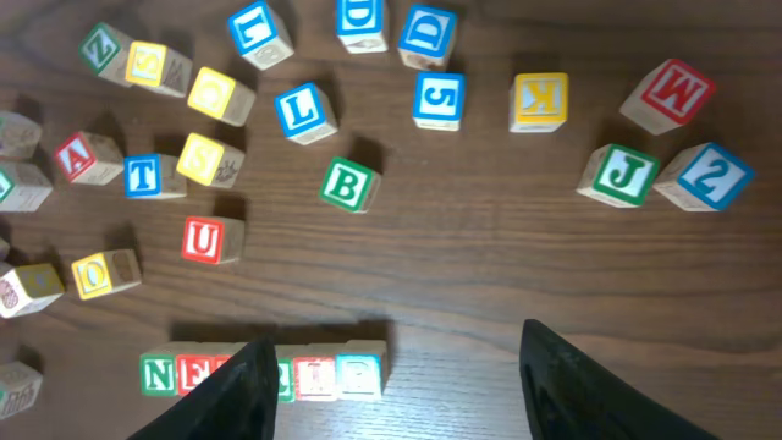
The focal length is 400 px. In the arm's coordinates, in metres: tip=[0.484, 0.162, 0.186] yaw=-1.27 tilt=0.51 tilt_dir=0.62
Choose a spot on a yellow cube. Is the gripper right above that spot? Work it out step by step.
Yellow cube: pixel (221, 98)
Spot straight below the gripper: (434, 281)
Error right in the image: about -0.147 m
Error up in the image: about 0.128 m
Image right, in the arm's axes = (cos(yaw), sin(yaw)) = (cos(-1.27), sin(-1.27)) = (0.296, -0.955)
Image up, in the arm's axes = (-sin(yaw), cos(yaw)) = (0.955, 0.296)
Move = error right * image right + error up * image up = -0.147 * (0.296, -0.955) + 0.128 * (0.955, 0.296) = (0.079, 0.178) m
Target = tip + move = (0.484, 0.162) + (0.079, 0.178) = (0.563, 0.340) m
Distance to move = sqrt(0.079^2 + 0.178^2) = 0.195 m
Lined up (within 0.02 m)? 0.195 >= 0.02, so no
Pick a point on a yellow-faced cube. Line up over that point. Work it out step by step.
Yellow-faced cube: pixel (539, 92)
Spot straight below the gripper: (434, 281)
Error right in the image: about 0.066 m
Error up in the image: about 0.120 m
Image right, in the arm's axes = (cos(yaw), sin(yaw)) = (cos(-1.27), sin(-1.27)) = (0.296, -0.955)
Image up, in the arm's axes = (-sin(yaw), cos(yaw)) = (0.955, 0.296)
Move = error right * image right + error up * image up = 0.066 * (0.296, -0.955) + 0.120 * (0.955, 0.296) = (0.134, -0.028) m
Target = tip + move = (0.484, 0.162) + (0.134, -0.028) = (0.618, 0.134) m
Distance to move = sqrt(0.134^2 + (-0.028)^2) = 0.137 m
Lined up before moving (within 0.02 m)? 0.137 >= 0.02, so no
